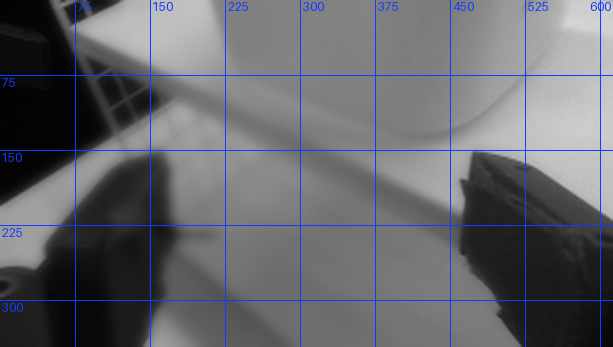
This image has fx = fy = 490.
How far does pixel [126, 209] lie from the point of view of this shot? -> 3.0 in
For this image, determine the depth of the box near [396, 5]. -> 5.1 in
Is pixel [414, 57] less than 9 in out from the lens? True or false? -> true
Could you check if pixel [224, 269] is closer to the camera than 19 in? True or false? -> true
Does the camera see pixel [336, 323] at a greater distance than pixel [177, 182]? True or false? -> false
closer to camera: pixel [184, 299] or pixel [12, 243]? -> pixel [184, 299]
